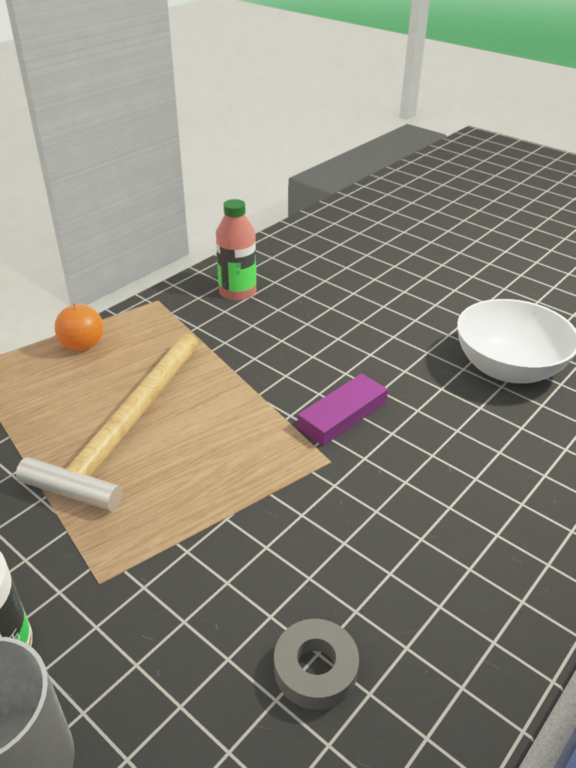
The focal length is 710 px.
The hammer at 106,439 lies at roughly 76.8 centimeters from the camera.
The block at 341,409 lies at roughly 81.5 centimeters from the camera.
The bowl at 516,340 lies at roughly 94.6 centimeters from the camera.
The surface at 110,487 lies at roughly 71.0 centimeters from the camera.
The surface at 28,378 lies at roughly 88.6 centimeters from the camera.
The surface at 46,291 lies at roughly 242.1 centimeters from the camera.
By my estimate, the surface at 486,286 is 107.3 centimeters from the camera.
Of the surface at 4,676 and the surface at 424,230, the one with the larger depth is the surface at 424,230.
